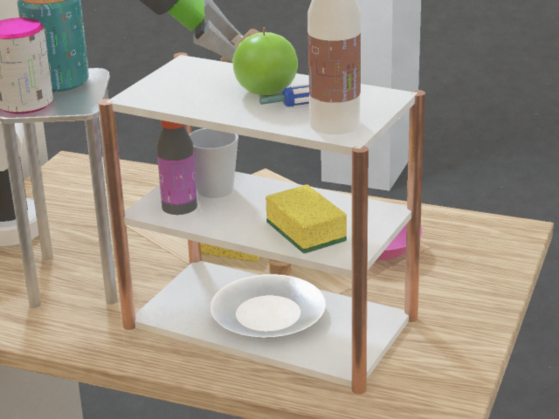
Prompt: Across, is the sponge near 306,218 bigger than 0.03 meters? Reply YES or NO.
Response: YES.

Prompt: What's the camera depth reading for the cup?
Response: 1.5 meters.

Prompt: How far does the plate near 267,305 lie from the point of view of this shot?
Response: 1.6 meters.

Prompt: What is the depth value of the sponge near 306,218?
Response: 1.4 meters.

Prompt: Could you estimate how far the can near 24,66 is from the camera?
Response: 1.5 meters.

